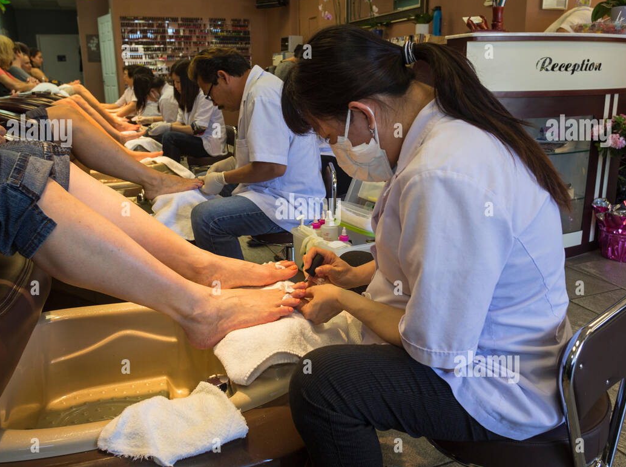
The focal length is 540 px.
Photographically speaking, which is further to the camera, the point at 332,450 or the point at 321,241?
the point at 321,241

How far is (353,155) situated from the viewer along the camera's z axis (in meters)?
1.11

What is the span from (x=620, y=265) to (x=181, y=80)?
343 centimetres

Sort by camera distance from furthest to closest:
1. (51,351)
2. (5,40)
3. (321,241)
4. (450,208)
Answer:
(5,40) > (321,241) > (51,351) > (450,208)

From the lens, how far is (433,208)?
0.81 meters

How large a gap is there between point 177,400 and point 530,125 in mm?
899

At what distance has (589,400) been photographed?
0.88 meters

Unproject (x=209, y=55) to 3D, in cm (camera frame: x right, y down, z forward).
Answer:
(-48, -82, 249)

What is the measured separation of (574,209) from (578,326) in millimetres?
1278

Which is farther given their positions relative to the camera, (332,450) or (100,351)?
(100,351)

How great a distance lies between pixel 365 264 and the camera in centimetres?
135

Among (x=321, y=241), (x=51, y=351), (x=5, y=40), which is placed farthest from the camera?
(x=5, y=40)

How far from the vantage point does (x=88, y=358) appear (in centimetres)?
148

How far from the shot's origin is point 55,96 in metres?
3.14

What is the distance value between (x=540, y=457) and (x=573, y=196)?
2789mm

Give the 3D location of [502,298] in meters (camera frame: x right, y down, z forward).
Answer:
(0.32, 0.11, 0.91)

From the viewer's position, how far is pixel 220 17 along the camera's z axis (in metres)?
9.25

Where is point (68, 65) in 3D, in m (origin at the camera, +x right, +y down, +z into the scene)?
(-6.70, -4.61, 14.78)

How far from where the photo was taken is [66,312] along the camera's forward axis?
146cm

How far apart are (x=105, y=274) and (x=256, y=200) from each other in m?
1.08

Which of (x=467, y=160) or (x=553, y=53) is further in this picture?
(x=553, y=53)

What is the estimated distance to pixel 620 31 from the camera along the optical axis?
3.16 metres

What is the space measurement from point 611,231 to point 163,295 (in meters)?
2.89
